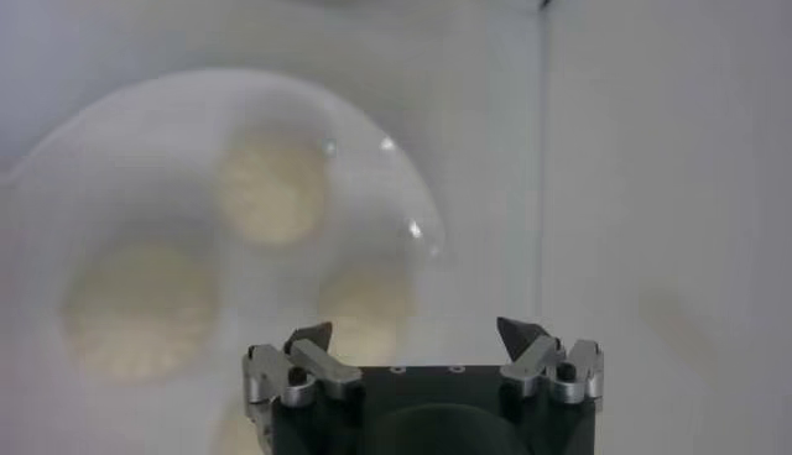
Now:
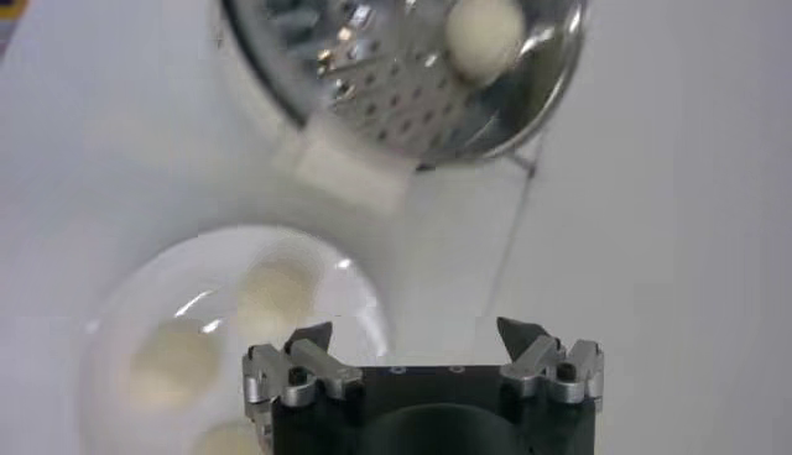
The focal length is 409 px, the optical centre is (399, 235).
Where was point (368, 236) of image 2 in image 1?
[377, 91]
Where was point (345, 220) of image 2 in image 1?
[342, 71]
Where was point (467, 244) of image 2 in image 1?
[499, 94]
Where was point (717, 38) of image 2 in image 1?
out of view
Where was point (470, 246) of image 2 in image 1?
[504, 96]
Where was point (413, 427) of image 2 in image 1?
on the gripper
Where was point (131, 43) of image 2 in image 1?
out of view
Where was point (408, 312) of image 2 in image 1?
[454, 189]
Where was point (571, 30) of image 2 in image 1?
out of view
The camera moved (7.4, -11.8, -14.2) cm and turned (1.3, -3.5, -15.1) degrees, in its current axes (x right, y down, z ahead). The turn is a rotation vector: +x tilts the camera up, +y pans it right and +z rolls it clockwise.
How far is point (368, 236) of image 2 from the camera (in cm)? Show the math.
Match in image 1: (377, 91)
Lens distortion: small
Without the rotation = (377, 91) rotated by (-1.3, 3.5, 15.1) degrees = (439, 104)
Parallax in y = 104 - 236 = -132 px
Pixels from centre = 104 - 235 = -131 px
Depth = (focal length · move down - pixels from centre · move ahead) / parallax = (409 · (-11.8) - (-131) · (-14.2)) / (-132) = (-4826.2 - 1860.2) / (-132) = -6686.4 / (-132) = 50.7 cm
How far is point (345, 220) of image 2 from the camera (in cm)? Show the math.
Match in image 1: (342, 71)
Lens distortion: small
Without the rotation = (342, 71) rotated by (-1.3, 3.5, 15.1) degrees = (410, 76)
Parallax in y = 76 - 220 = -144 px
Pixels from centre = 76 - 235 = -159 px
Depth = (focal length · move down - pixels from centre · move ahead) / parallax = (409 · (-11.8) - (-159) · (-14.2)) / (-144) = (-4826.2 - 2257.8) / (-144) = -7084 / (-144) = 49.2 cm
